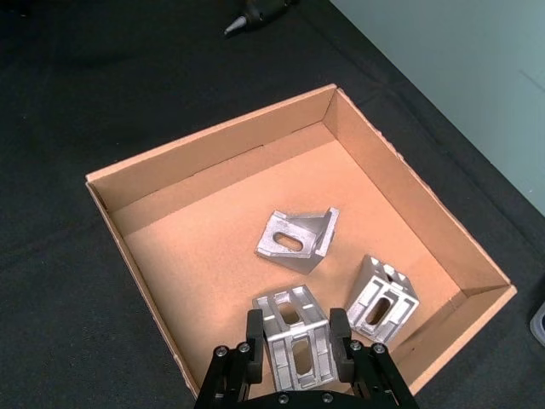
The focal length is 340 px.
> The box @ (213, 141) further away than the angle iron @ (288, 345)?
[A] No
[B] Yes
B
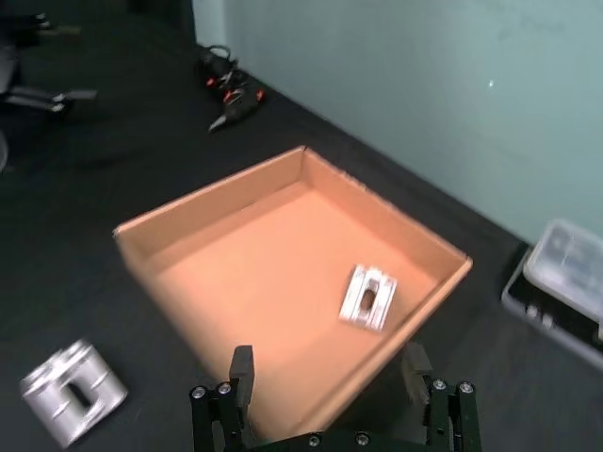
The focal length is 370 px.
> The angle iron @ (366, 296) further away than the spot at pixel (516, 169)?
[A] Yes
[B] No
B
